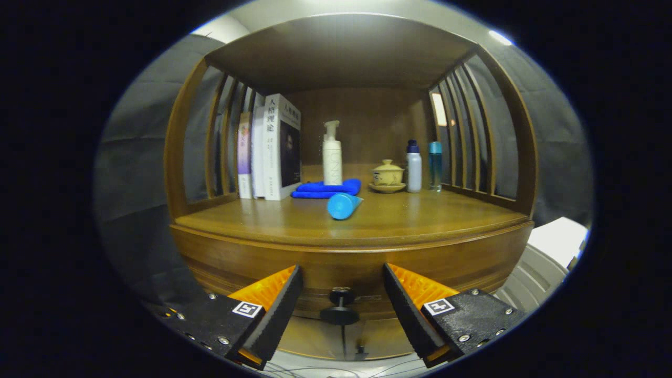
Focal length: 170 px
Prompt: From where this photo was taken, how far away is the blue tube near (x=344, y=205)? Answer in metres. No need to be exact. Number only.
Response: 0.20

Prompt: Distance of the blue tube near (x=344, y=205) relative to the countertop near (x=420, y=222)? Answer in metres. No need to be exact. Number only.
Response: 0.09

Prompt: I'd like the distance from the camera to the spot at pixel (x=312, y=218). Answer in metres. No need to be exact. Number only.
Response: 0.21

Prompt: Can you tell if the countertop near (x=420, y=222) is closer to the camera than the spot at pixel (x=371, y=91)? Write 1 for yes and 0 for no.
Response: 1

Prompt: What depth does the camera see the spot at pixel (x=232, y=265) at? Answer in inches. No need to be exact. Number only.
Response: 6

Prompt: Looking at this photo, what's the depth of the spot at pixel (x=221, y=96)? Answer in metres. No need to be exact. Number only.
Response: 0.25

